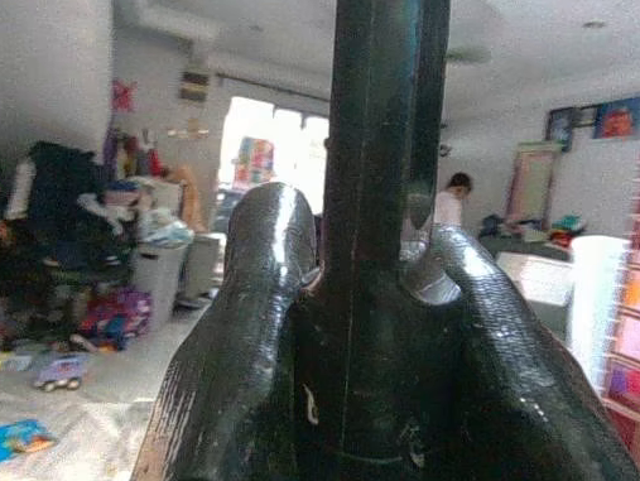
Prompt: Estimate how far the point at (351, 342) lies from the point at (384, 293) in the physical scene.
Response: 0.007 meters

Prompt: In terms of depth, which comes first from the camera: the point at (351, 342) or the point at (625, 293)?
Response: The point at (351, 342)

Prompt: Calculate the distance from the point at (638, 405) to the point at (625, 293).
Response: 0.112 meters

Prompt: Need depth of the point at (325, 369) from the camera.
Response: 0.065 meters

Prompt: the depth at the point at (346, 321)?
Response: 0.063 meters

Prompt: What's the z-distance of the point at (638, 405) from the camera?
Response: 0.515 meters

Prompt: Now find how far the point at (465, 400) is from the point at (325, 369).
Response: 0.017 meters

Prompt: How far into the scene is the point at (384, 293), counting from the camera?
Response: 0.062 meters

